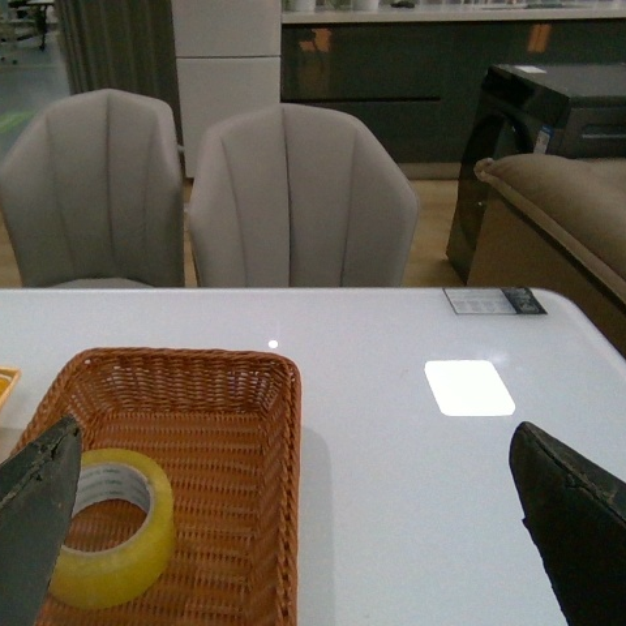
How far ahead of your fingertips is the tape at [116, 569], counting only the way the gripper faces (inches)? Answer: 5.9
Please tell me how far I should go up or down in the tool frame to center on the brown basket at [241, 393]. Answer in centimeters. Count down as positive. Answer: 27.0
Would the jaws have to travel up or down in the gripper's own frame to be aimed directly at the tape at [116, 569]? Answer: down
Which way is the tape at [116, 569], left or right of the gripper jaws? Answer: left
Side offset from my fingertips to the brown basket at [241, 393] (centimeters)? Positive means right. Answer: -2.1
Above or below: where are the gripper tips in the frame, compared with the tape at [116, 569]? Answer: above
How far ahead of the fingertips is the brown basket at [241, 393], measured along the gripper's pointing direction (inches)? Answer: 14.1
